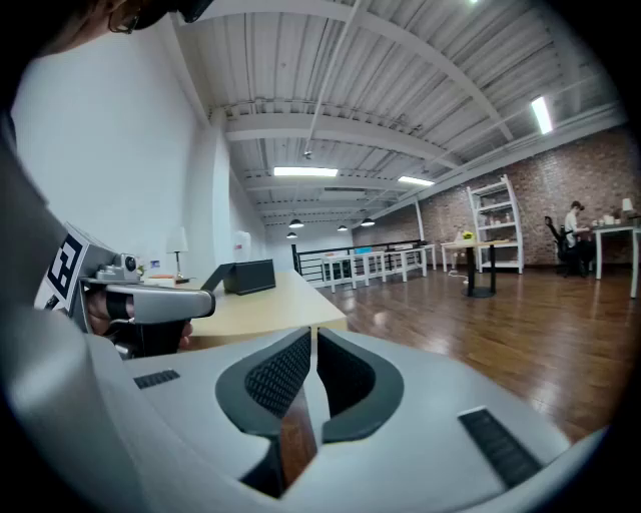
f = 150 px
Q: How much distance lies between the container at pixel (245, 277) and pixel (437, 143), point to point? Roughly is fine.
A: 3.9 meters
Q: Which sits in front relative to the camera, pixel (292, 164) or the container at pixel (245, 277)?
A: the container at pixel (245, 277)
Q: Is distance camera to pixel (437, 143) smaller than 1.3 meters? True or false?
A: false
